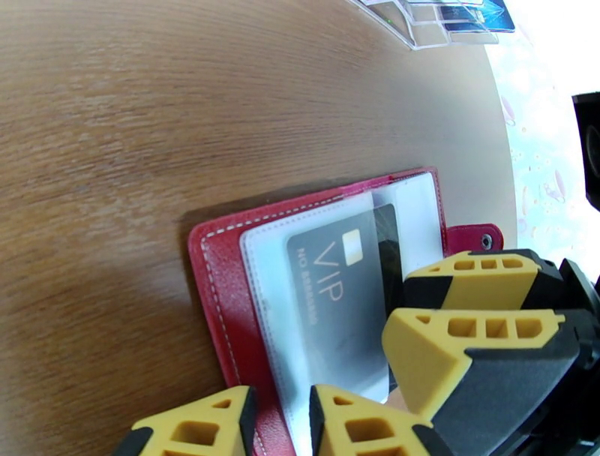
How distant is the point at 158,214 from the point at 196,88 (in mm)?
38

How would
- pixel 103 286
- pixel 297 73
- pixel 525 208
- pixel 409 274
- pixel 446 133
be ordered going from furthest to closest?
pixel 525 208 → pixel 446 133 → pixel 409 274 → pixel 297 73 → pixel 103 286

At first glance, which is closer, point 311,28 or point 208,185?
point 208,185

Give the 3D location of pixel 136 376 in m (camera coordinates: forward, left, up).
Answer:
(0.070, 0.040, -0.037)

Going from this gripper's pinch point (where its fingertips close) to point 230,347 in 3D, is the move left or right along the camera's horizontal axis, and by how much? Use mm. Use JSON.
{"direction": "left", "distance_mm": 18}

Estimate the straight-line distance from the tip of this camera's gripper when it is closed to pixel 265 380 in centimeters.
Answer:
1.0

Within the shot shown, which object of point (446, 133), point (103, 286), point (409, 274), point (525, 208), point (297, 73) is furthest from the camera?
point (525, 208)

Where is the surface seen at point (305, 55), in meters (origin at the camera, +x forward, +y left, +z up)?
(0.107, -0.007, 0.069)

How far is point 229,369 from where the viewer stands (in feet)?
0.28

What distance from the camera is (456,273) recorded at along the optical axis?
117 mm

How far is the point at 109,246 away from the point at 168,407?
0.05m

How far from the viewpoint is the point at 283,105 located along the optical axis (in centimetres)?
10.1

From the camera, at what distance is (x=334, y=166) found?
0.12m

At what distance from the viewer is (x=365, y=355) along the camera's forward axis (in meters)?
0.12

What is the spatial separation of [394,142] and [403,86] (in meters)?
0.04

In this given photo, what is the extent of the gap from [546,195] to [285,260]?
640 mm

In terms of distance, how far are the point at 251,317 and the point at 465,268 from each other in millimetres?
98

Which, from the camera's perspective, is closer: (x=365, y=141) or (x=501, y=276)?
(x=501, y=276)

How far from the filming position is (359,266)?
11.9 cm

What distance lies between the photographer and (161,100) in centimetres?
7.4

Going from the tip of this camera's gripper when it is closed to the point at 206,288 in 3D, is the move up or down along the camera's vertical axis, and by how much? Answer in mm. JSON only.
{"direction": "up", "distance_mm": 35}

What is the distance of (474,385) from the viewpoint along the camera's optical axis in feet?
0.23

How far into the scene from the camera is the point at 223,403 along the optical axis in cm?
7.7

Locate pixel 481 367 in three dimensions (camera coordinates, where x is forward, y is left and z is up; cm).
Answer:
(7.0, -5.4, -3.7)

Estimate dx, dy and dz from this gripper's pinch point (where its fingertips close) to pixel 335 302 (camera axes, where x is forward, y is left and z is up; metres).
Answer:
(0.021, -0.015, 0.025)

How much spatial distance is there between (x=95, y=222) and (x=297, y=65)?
87 mm

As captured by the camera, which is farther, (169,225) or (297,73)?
(297,73)
